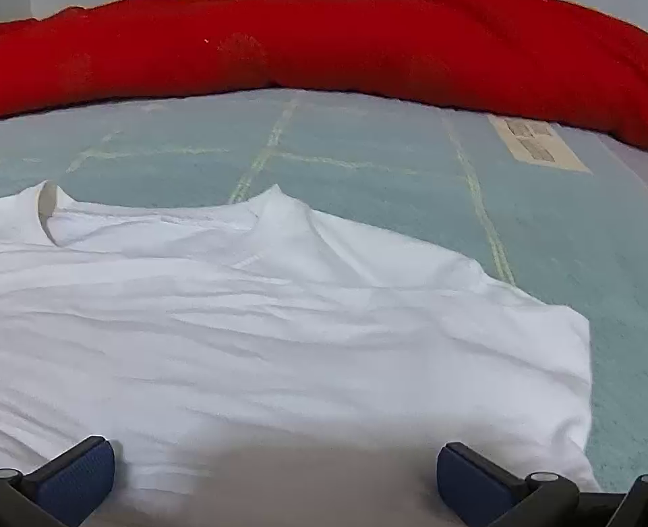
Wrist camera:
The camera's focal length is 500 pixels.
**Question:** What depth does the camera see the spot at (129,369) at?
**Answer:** approximately 17.0 cm

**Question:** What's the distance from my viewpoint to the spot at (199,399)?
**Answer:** approximately 16.0 cm

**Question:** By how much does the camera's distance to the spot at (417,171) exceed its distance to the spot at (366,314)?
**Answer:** approximately 16.4 cm

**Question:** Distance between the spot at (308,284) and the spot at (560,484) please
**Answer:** approximately 15.2 cm

